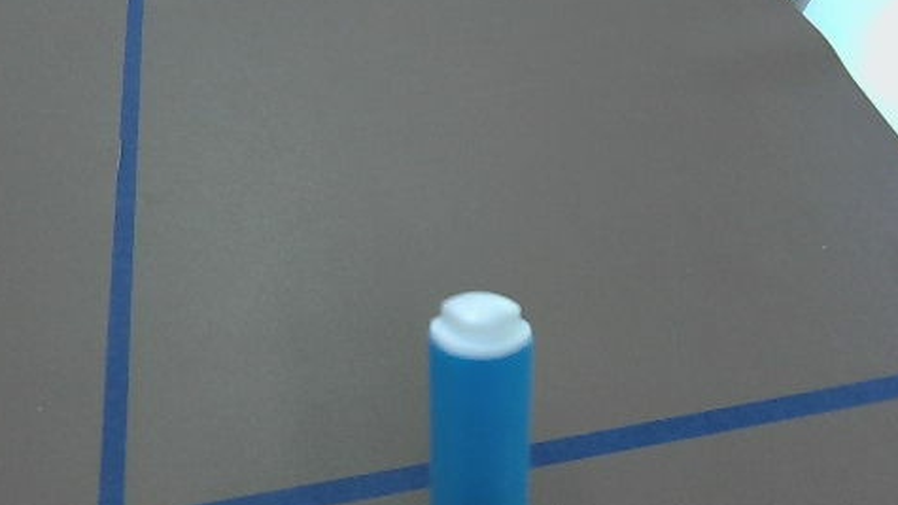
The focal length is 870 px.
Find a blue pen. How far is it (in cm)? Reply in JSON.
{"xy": [481, 341], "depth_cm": 15.8}
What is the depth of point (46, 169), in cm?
46.4
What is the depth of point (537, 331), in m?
0.389
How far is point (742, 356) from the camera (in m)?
0.379
